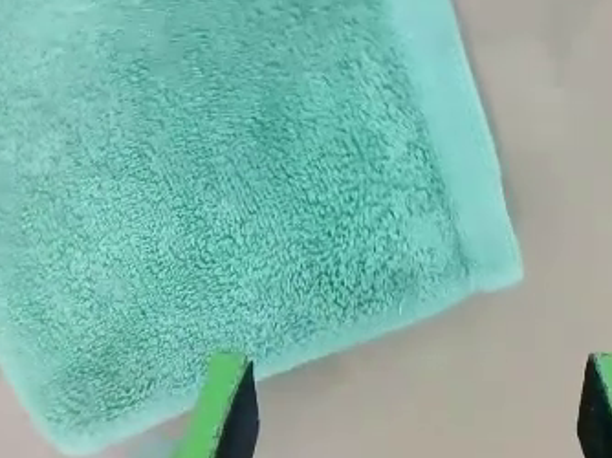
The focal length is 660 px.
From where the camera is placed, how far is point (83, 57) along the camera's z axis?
18.6 cm

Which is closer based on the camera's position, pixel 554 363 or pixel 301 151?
pixel 301 151

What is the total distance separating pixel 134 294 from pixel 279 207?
0.182ft

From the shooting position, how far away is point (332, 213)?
206 millimetres

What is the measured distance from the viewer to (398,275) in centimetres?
21.5

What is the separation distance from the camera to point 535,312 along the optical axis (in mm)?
225

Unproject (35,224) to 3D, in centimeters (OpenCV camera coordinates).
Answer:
(-8.7, -0.1, 20.2)

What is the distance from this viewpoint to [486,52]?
0.193 meters

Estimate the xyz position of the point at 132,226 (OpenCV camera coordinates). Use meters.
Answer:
(-0.054, 0.000, 0.204)

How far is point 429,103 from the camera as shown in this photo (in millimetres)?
197

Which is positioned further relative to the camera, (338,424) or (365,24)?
(338,424)

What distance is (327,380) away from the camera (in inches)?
8.95

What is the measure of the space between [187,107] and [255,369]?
0.090 m

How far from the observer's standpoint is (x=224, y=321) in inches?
8.52

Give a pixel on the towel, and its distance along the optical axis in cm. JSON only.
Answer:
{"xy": [143, 87], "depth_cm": 19.0}

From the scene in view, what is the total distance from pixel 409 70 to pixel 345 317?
83 mm

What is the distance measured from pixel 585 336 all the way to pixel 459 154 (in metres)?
0.089

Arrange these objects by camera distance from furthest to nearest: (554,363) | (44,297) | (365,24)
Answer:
(554,363), (44,297), (365,24)
